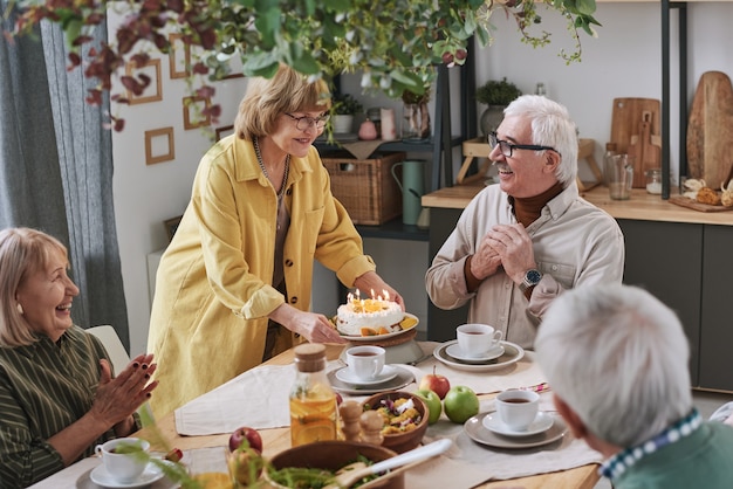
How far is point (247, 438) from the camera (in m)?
2.07
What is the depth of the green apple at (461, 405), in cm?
227.9
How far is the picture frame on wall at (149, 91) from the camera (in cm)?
446.1
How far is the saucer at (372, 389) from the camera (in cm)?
248.8
